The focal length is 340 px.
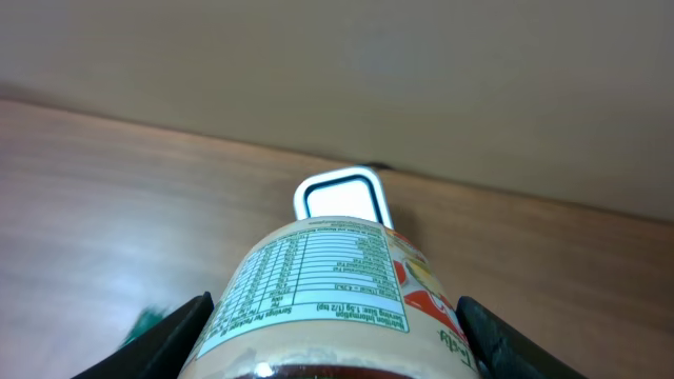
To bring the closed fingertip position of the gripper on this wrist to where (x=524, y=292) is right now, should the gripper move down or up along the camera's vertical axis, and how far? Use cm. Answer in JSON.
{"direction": "down", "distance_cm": 8.3}

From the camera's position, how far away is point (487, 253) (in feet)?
1.332

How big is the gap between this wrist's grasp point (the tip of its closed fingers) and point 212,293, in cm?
33.1

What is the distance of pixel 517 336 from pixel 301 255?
50 millimetres

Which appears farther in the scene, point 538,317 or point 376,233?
point 538,317

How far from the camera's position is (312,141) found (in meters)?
0.438

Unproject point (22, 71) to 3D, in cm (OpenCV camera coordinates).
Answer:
(-40.7, -15.4, 44.2)

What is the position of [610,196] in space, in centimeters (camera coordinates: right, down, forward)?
(32.5, 0.9, 39.7)

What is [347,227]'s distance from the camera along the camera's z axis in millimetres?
93

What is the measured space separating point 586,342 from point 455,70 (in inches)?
12.63

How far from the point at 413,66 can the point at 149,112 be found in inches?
14.21

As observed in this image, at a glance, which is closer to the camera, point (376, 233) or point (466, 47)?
point (376, 233)

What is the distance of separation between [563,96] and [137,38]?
0.403m

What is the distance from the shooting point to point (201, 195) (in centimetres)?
44.1

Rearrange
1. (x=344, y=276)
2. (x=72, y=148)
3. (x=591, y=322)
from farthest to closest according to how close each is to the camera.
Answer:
(x=72, y=148) → (x=591, y=322) → (x=344, y=276)

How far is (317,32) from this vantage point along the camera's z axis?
28.6cm

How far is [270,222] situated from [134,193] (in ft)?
0.610

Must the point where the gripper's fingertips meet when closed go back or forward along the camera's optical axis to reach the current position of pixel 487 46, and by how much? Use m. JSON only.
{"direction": "forward", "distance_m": 0.167}

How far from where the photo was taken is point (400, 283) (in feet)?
0.251

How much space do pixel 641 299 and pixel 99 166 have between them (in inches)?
27.09

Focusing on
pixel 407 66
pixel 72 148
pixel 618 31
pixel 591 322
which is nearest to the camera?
pixel 618 31

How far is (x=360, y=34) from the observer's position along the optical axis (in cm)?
27.8

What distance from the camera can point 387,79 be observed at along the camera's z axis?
316mm

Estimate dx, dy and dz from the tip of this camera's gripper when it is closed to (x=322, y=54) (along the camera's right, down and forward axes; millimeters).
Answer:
(-10, -155, 211)

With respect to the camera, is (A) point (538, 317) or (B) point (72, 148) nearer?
(A) point (538, 317)

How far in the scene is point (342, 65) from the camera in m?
0.313

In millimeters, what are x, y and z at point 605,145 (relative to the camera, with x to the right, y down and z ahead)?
(262, -41, 326)
